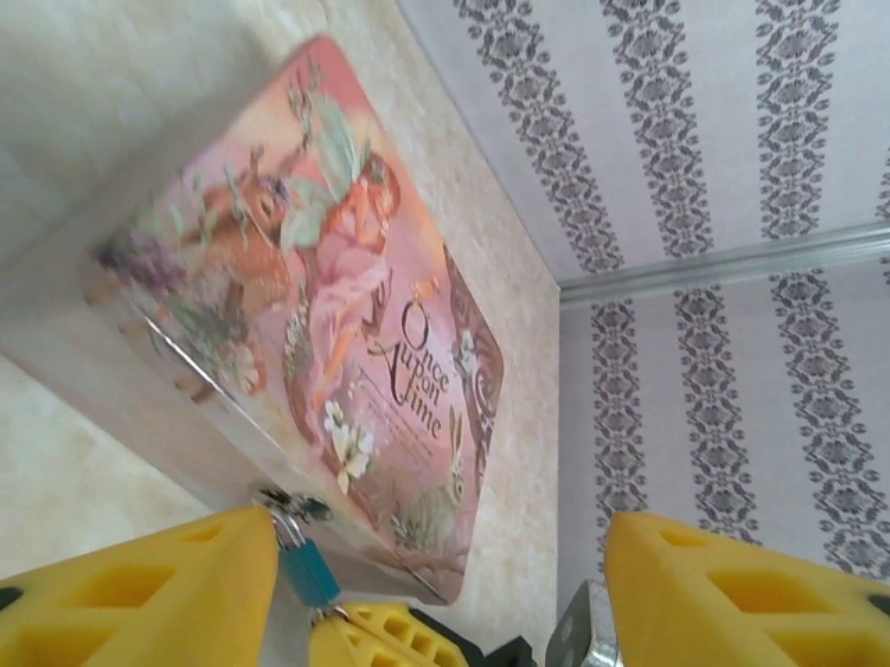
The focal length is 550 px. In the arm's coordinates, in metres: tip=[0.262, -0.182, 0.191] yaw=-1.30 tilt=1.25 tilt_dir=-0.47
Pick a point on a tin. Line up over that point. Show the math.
Tin: at (320, 306)
Where the gripper would land: (95, 529)
Offset right in the picture ≈ 0.075 m
Offset up in the picture ≈ 0.086 m
Picture right, in the arm's axes = (cos(yaw), sin(yaw)) = (cos(-1.30), sin(-1.30)) = (0.267, -0.964)
Picture up, in the arm's axes = (-sin(yaw), cos(yaw)) = (0.964, 0.267)
Move = offset right × picture right + offset up × picture up = 0.075 × (0.267, -0.964) + 0.086 × (0.964, 0.267) = (0.103, -0.049) m
Target = tip + move = (0.262, -0.182) + (0.103, -0.049) = (0.365, -0.231) m
Length of the move = √(0.103² + (-0.049)²) = 0.114 m
Already lined up (within 0.02 m)? 0.114 ≥ 0.02, so no
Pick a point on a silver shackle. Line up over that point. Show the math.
Silver shackle: at (289, 528)
Where the gripper would land: (95, 529)
Offset right in the picture ≈ 0.091 m
Offset up in the picture ≈ 0.000 m
Picture right, in the arm's axes = (cos(yaw), sin(yaw)) = (cos(-1.30), sin(-1.30)) = (0.267, -0.964)
Picture up, in the arm's axes = (-sin(yaw), cos(yaw)) = (0.964, 0.267)
Move = offset right × picture right + offset up × picture up = 0.091 × (0.267, -0.964) + 0.000 × (0.964, 0.267) = (0.024, -0.088) m
Target = tip + move = (0.262, -0.182) + (0.024, -0.088) = (0.286, -0.270) m
Length of the move = √(0.024² + (-0.088)²) = 0.091 m
Already lined up (within 0.02 m)? 0.091 ≥ 0.02, so no
